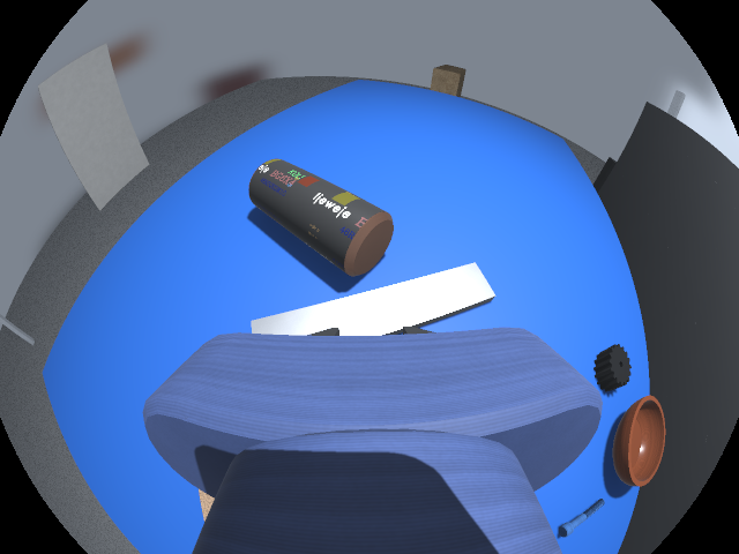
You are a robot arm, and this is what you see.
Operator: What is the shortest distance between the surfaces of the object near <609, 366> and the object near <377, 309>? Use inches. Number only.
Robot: 4.9
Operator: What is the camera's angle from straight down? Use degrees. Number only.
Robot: 34
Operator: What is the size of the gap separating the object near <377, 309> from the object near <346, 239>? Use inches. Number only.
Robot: 0.5
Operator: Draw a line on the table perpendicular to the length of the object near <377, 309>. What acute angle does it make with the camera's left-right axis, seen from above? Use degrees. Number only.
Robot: 69
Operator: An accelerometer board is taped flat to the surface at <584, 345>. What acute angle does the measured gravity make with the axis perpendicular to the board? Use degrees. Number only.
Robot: 0
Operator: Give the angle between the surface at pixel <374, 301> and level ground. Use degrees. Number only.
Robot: 0
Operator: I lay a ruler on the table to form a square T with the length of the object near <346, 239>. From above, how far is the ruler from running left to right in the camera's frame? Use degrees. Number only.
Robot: 53
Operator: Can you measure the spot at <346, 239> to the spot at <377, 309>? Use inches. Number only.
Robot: 2.0
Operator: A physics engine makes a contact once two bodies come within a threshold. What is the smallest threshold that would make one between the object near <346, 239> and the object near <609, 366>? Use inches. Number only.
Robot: 8.6
